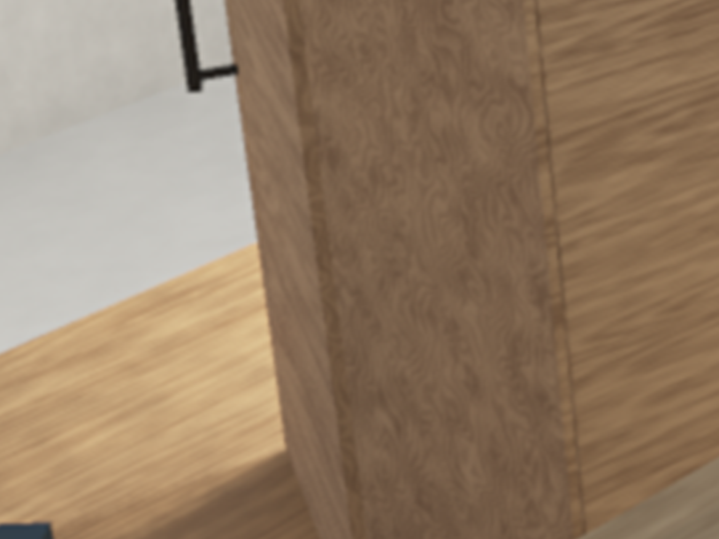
camera to the spot at pixel [404, 168] longer than camera to the spot at pixel [293, 505]? True or false?
=> False.
Please report the distance between the lens and the spot at pixel [606, 274]. I need it in cm. Roughly is fine.
=> Its depth is about 135 centimeters.
How far does the spot at pixel [301, 234] lie from the point of view of this shot, in cm? Roughly is fine.
=> Its depth is about 160 centimeters.
distance camera the spot at pixel [470, 237]
I need it in cm. Roughly is fine.
=> 139 centimeters.
Work out how far the spot at pixel [354, 86] is from the camera's viewpoint. I need it in cm. Roughly is fine.
=> The camera is 145 centimeters from the spot at pixel [354, 86].
What's the range from the camera to the spot at pixel [651, 200], in cm? Roughly is fine.
=> It's roughly 135 centimeters from the lens.
